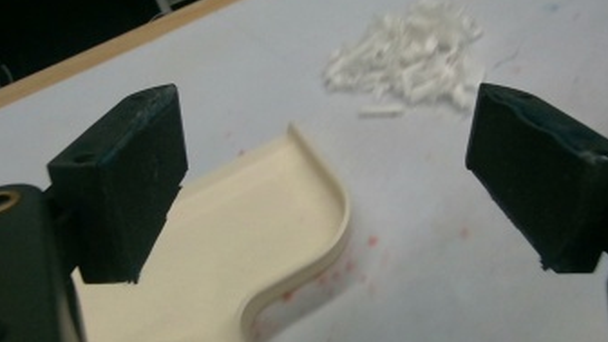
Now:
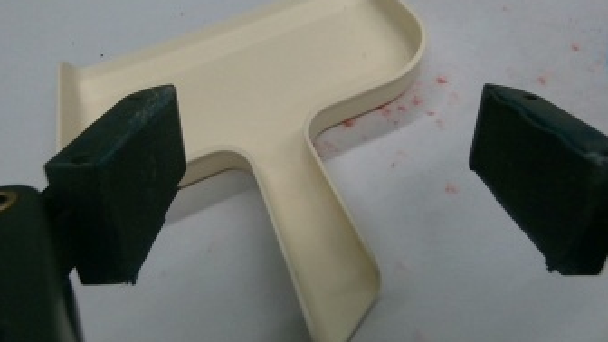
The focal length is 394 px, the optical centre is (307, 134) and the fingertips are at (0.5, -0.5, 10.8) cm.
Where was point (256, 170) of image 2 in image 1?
out of view
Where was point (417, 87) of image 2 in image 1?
[350, 250]
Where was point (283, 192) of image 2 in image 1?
out of view
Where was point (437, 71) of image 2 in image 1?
[368, 230]
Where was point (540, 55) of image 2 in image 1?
[461, 204]
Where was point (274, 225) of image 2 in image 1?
out of view
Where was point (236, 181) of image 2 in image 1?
out of view
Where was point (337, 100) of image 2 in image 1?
[271, 279]
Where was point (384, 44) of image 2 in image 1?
[319, 207]
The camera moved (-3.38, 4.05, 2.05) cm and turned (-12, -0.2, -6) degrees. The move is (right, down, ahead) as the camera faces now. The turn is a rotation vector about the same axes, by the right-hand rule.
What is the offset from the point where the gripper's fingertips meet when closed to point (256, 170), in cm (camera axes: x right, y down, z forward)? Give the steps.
Same point in image 1: out of view, so can't triangulate
Depth: about 16.3 cm
Right of the camera = (x - centre x) * depth / focal length = (256 - 307) * 16.3 / 394 = -2.1 cm
Down from the camera = (y - centre y) * depth / focal length = (170 - 134) * 16.3 / 394 = 1.5 cm
From the fingertips = (right, down, depth) - fingertips = (-2.1, 1.5, 16.3) - (0.5, -0.5, 10.8) = (-2.6, 2.0, 5.5) cm
Between the fingers? no
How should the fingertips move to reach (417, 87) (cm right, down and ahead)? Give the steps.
Same point in image 1: (350, 250)
Lens distortion: small
Corrected for the turn = (350, 250) rotated by (12, 0.2, 6) degrees = (342, 168)
Shift in y = 168 - 87 = 81 px
Pixels from centre = 168 - 134 = 34 px
Depth = (focal length * move down - pixels from centre * move ahead) / shift = (394 * 4.05 - 34 * 2.05) / 81 = (1595.7 - 69.7) / 81 = 1526 / 81 = 18.8 cm
Right of the camera = (x - centre x) * depth / focal length = (417 - 307) * 18.8 / 394 = 5.2 cm
Down from the camera = (y - centre y) * depth / focal length = (87 - 134) * 18.8 / 394 = -2.2 cm
From the fingertips = (right, down, depth) - fingertips = (5.2, -2.2, 18.8) - (0.5, -0.5, 10.8) = (4.7, -1.7, 8.0) cm
Between the fingers? no
